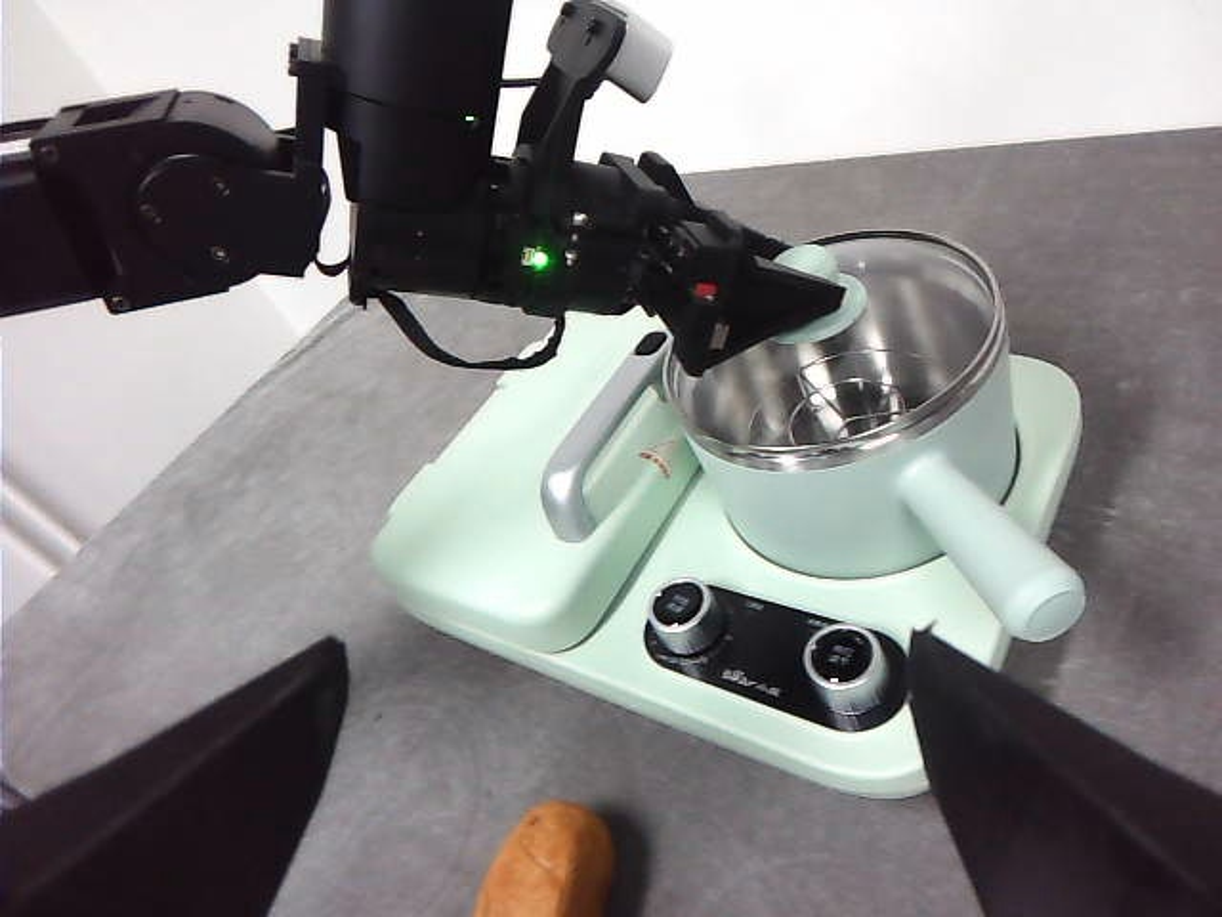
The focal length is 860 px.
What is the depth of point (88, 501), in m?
1.34
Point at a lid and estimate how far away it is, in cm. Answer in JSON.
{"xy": [795, 402], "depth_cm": 41.9}
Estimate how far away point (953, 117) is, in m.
0.73
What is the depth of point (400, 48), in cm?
27.9
